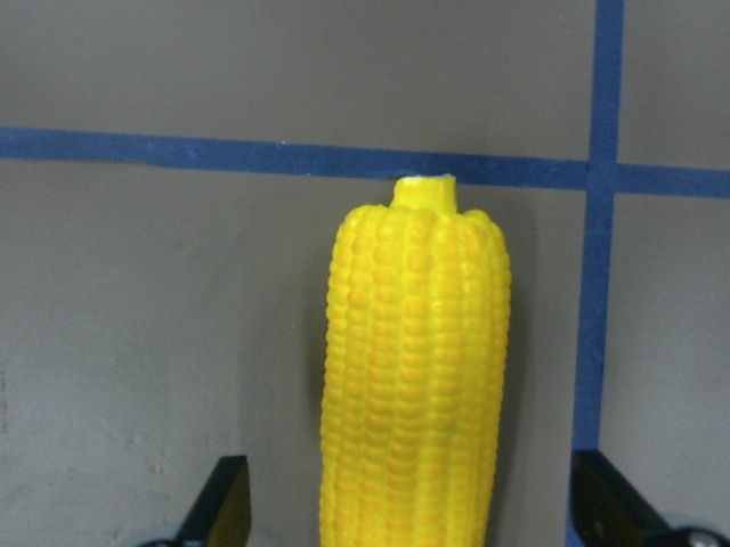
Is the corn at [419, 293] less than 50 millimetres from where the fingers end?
No
